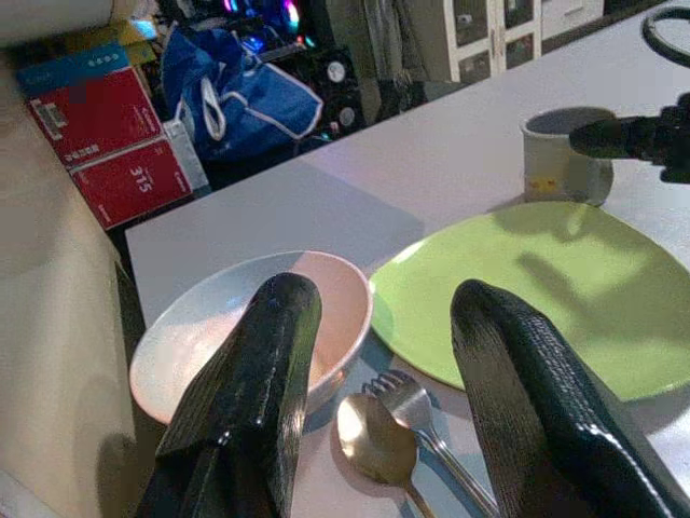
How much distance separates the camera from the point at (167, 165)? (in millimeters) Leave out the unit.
743
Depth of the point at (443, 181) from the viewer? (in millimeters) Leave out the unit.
550
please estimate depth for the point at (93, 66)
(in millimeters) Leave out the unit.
681
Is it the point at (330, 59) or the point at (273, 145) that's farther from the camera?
point at (330, 59)
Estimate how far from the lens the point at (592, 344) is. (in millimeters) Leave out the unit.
294
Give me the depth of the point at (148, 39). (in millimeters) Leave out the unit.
829
